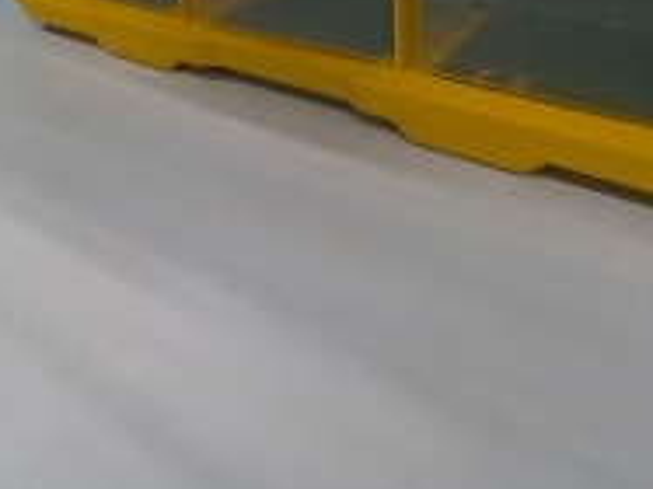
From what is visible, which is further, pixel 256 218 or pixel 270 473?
pixel 256 218

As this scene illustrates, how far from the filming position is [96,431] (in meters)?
0.22

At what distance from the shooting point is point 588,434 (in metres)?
0.21

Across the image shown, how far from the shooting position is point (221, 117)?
35.0cm

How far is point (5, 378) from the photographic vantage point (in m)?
0.24

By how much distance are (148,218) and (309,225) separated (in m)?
0.07

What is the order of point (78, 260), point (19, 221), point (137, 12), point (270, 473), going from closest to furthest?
1. point (270, 473)
2. point (78, 260)
3. point (19, 221)
4. point (137, 12)

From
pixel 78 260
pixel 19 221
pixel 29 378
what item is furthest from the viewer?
pixel 19 221

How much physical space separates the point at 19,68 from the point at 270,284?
0.24 meters

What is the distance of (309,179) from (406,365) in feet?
0.34

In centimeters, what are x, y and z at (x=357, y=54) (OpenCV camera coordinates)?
(1.2, -8.0, 32.6)

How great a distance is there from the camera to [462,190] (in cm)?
29.6

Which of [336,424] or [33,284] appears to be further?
[33,284]

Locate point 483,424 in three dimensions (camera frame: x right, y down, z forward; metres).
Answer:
(0.043, 0.050, 0.217)

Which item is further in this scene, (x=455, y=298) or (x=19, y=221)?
(x=19, y=221)

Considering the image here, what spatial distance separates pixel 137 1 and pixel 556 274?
0.26 metres

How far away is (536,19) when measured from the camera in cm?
27.6

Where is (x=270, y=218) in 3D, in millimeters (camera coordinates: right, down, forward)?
(-22, -10, 292)

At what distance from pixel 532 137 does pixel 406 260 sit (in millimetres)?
66

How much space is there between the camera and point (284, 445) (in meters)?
0.22

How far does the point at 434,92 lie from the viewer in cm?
30.6

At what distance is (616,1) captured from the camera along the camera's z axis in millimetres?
258

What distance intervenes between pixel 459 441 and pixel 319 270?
8.0 cm
